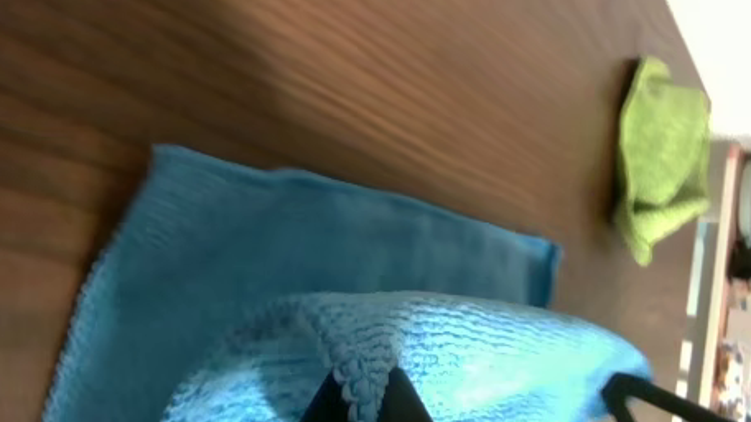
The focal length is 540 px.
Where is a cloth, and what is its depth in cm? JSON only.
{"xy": [662, 145], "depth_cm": 46.9}
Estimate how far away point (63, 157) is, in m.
0.133
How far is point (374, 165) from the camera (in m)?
0.226
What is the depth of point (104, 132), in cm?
14.1
